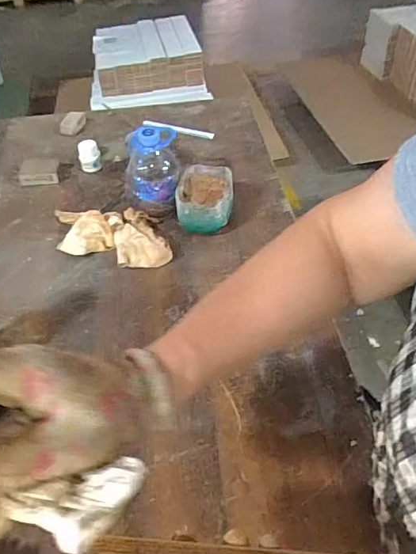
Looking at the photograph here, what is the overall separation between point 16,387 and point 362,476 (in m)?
0.373

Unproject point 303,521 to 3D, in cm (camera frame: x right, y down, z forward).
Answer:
(8.9, 22.8, 44.5)

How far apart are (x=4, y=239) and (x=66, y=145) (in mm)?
288

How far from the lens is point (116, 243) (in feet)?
2.248

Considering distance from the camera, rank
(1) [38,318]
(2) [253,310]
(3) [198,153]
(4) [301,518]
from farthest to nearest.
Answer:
1. (3) [198,153]
2. (1) [38,318]
3. (4) [301,518]
4. (2) [253,310]

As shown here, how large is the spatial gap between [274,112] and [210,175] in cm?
151.4

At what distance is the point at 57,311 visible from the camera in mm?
627

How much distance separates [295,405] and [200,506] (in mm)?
146

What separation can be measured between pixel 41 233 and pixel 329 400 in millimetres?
500

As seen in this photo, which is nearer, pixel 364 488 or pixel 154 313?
pixel 364 488

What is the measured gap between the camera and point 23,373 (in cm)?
23.4

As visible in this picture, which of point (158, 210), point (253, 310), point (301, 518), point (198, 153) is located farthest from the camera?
point (198, 153)

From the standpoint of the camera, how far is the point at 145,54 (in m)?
2.084

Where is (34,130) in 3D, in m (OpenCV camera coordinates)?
(-0.369, -0.311, 0.956)

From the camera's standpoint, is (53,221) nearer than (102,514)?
No

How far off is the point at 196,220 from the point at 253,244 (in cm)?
9.3

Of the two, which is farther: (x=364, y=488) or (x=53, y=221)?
(x=53, y=221)

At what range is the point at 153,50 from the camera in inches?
81.50

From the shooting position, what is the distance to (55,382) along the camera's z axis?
0.789ft

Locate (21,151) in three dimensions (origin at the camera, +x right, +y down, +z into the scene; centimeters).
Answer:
(-36.5, -24.7, 88.4)

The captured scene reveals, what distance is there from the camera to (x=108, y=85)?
6.286 feet

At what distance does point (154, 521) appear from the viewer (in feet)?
1.456

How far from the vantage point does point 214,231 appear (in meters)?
0.701
